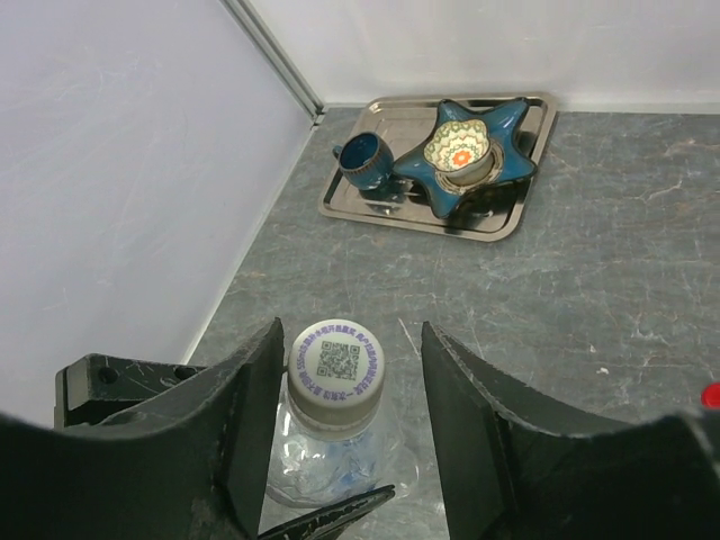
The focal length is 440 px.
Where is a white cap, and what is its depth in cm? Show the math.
Position in the image: (335, 365)
Edges: (336, 320), (336, 438)
Apparent span = 438 - 320 = 118 px
True span: about 3.8 cm
Distance = focal length * true span / apparent span = 440 * 3.8 / 118 = 14.2 cm
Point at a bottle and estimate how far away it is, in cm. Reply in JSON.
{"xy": [333, 415], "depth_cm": 13.0}
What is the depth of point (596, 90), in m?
0.609
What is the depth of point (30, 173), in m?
0.586
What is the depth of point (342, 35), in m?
0.738
